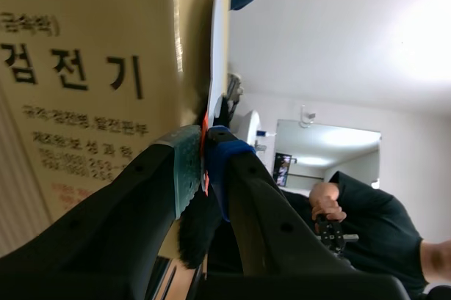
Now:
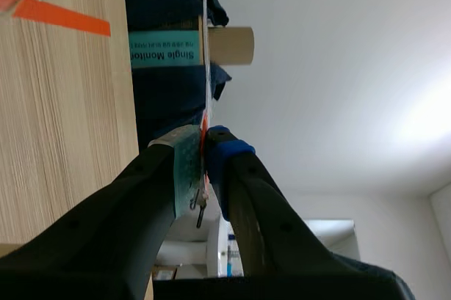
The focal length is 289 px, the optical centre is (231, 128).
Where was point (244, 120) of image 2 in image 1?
[292, 10]
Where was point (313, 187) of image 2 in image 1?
[347, 95]
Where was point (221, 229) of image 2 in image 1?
[251, 123]
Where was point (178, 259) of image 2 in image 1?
hidden
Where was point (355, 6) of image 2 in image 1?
out of view
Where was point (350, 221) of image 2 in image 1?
[376, 133]
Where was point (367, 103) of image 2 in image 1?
[435, 0]
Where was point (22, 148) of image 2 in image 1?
out of view
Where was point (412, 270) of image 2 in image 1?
[427, 184]
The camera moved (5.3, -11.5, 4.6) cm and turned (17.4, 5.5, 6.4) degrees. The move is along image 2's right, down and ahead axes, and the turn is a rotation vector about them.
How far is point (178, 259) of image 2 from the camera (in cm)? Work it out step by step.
Match in image 1: hidden, so can't triangulate
Estimated depth ≈ 215.0 cm
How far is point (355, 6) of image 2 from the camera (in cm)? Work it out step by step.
Match in image 1: out of view, so can't triangulate
Estimated depth ≈ 92.4 cm
